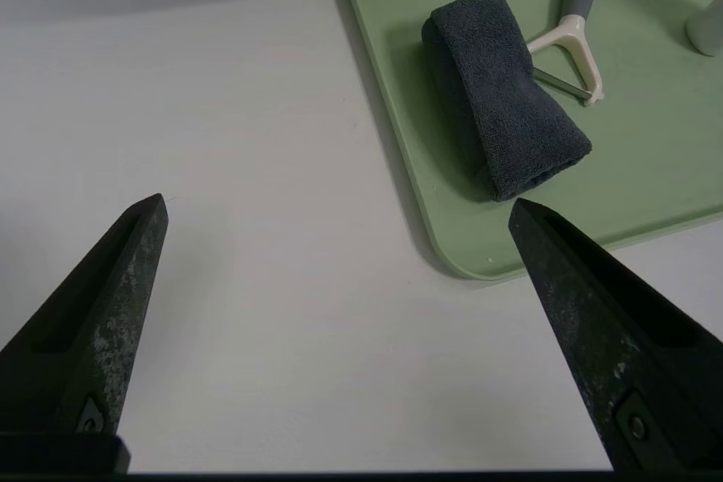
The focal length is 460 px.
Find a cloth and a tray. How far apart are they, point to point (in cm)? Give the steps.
Cloth: at (503, 95), depth ≈ 26.7 cm
Tray: at (668, 181), depth ≈ 32.5 cm
Gap across the image ≈ 15.0 cm
Depth gap = 32.5 - 26.7 = 5.8 cm
Total distance = sqrt(gap across the image^2 + depth gap^2) = sqrt(15.0^2 + 5.8^2) = 16.1 cm
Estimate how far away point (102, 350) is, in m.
0.082
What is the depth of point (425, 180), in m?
0.296
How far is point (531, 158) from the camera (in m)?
0.264
